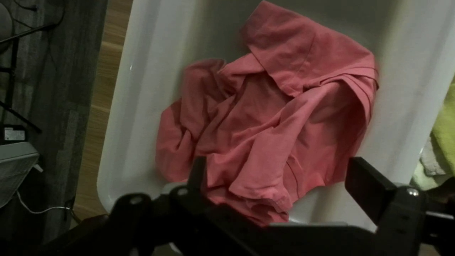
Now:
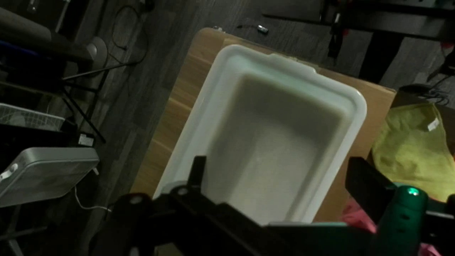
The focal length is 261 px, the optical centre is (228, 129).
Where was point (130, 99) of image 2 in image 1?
[58, 73]
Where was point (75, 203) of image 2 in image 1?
[22, 209]
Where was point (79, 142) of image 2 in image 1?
[6, 138]
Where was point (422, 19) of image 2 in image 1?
out of view
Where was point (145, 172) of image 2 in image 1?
[93, 153]
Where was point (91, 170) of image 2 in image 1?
[32, 168]
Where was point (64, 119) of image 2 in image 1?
out of view
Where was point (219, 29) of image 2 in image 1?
out of view
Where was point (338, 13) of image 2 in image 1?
out of view
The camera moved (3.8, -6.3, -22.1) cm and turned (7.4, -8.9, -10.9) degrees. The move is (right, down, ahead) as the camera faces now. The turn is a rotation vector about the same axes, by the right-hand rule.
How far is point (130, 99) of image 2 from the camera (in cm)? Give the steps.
Match in image 1: (58, 73)
Lens distortion: small
Corrected for the turn = (58, 73) rotated by (-7.4, 8.9, 10.9) degrees = (123, 86)
Shift in y = 86 - 99 = -13 px
Pixels from centre = 86 - 129 = -43 px
Depth = (focal length · move down - pixels from centre · move ahead) / shift = (261 · (-6.3) - (-43) · (-22.1)) / (-13) = (-1644.3 - 950.3) / (-13) = -2594.6 / (-13) = 199.6 cm
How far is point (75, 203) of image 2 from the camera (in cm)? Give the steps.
Match in image 1: (22, 209)
Lens distortion: small
Corrected for the turn = (22, 209) rotated by (-7.4, 8.9, 10.9) degrees = (62, 202)
Shift in x = 62 - 75 = -13 px
Pixels from centre = 62 - 228 = -166 px
Depth = (focal length · move right - pixels from centre · move ahead) / shift = (261 · 3.8 - (-166) · (-22.1)) / (-13) = (991.8 - 3668.6) / (-13) = -2676.8 / (-13) = 205.9 cm
